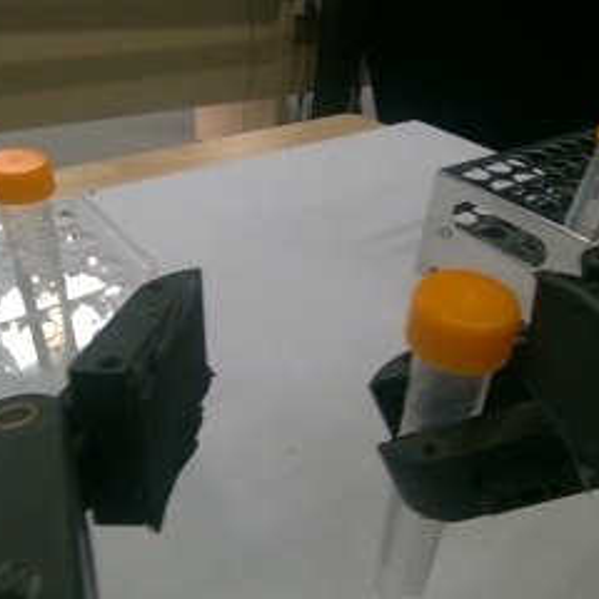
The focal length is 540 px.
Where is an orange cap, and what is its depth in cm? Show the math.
Location: (465, 318)
Edges: (413, 305), (512, 338)
Size in the image = sqrt((512 - 413)^2 + (338 - 305)^2) = 104 px
Physical size: about 2.0 cm
Distance = focal length * physical size / size in the image = 540 * 2.0 / 104 = 10.4 cm
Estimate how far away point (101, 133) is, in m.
2.304
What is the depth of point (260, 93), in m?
1.802
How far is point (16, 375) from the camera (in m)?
0.209
